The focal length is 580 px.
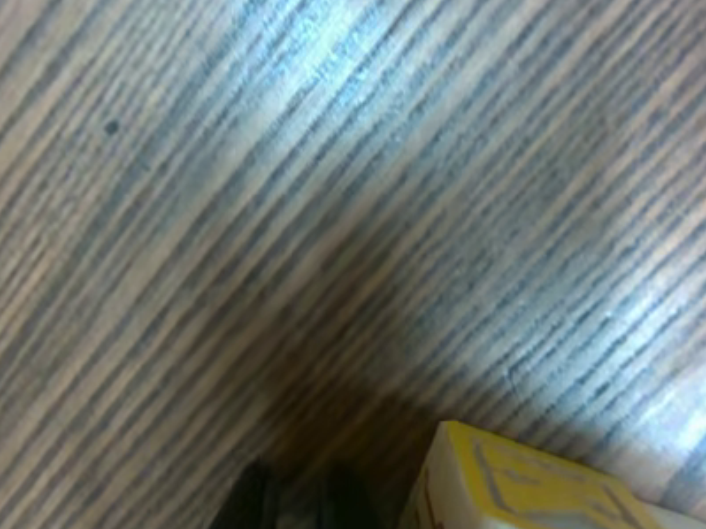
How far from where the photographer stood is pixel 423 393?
9.4cm

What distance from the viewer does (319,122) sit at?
3.53 inches

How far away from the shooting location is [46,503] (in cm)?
9.8

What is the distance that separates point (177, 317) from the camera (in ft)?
0.307

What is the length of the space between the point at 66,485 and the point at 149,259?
4.5 centimetres

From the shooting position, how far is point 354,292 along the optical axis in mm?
92

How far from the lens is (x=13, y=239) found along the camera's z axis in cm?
9.3

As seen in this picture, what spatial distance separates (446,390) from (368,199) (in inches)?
1.30

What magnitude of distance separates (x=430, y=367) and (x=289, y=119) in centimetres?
4.5

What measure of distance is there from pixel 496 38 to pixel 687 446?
0.227 feet

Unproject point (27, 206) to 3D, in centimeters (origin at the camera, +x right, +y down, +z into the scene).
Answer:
(-5.5, -1.0, 9.2)

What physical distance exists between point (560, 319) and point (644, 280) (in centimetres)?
1.3

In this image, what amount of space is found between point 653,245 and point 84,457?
10.0 centimetres

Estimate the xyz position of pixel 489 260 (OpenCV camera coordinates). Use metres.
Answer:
(0.021, 0.000, 0.091)

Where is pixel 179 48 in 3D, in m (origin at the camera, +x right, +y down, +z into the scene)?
(-0.027, -0.034, 0.089)

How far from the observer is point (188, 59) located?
0.292 ft

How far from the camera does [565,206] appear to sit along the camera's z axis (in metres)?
0.090

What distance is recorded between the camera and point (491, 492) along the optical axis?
0.244 feet
